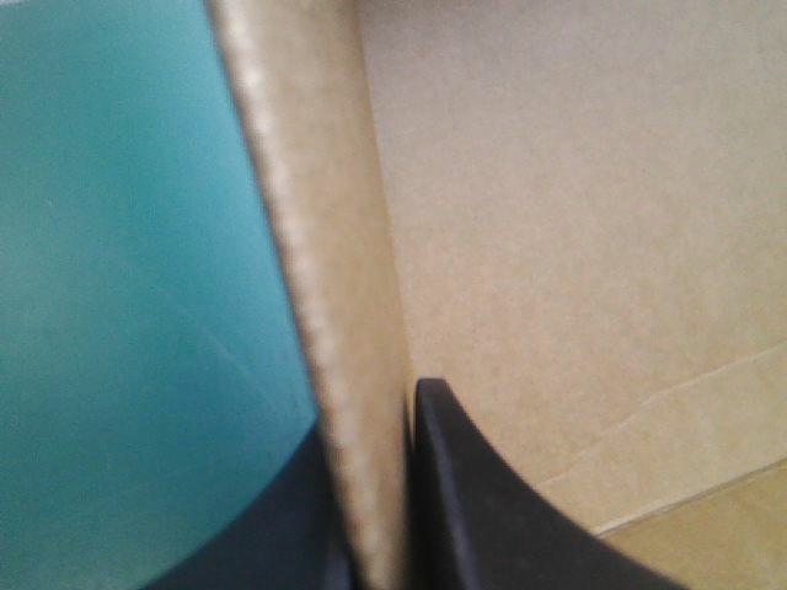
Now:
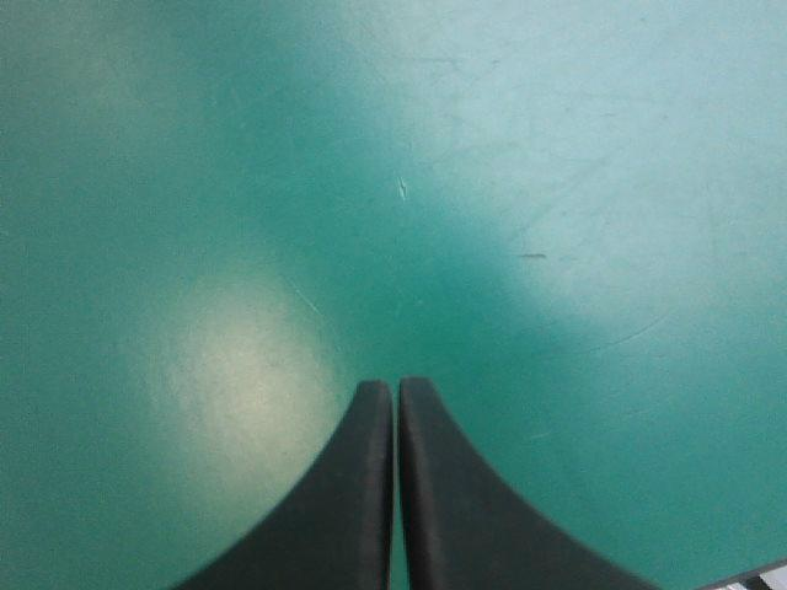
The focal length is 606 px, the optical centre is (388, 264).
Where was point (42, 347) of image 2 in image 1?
out of view
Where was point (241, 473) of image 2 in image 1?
out of view
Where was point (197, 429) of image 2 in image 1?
out of view
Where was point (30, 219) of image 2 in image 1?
out of view
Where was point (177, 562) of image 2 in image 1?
out of view
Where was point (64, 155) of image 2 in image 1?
out of view
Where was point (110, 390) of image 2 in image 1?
out of view
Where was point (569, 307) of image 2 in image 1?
out of view
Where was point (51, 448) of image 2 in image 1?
out of view
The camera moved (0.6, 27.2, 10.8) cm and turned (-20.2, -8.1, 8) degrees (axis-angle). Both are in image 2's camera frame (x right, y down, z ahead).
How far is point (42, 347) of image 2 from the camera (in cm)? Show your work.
Match in image 1: out of view, so can't triangulate
Estimated depth ≈ 25.1 cm
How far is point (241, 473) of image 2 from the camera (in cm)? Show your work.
Match in image 1: out of view, so can't triangulate
Estimated depth ≈ 24.2 cm
